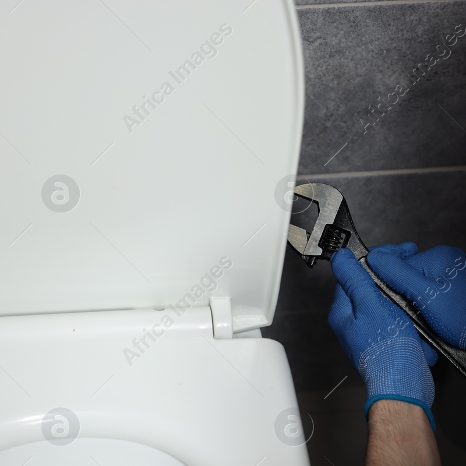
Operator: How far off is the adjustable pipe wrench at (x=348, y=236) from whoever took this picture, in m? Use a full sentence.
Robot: Along the camera's viewing axis, the adjustable pipe wrench at (x=348, y=236) is 0.72 m out.
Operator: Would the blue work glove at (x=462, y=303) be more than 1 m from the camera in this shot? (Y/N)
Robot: N
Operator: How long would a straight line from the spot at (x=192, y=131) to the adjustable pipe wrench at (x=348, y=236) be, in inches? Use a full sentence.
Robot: The distance from the spot at (x=192, y=131) to the adjustable pipe wrench at (x=348, y=236) is 7 in.
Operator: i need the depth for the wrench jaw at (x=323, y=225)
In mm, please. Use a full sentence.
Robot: Relative to the camera, the wrench jaw at (x=323, y=225) sits at a depth of 713 mm.
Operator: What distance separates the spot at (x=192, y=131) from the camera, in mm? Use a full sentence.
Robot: From the viewpoint of this photo, the spot at (x=192, y=131) is 603 mm away.
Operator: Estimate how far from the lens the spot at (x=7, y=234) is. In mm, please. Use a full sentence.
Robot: The distance between the lens and the spot at (x=7, y=234) is 636 mm.
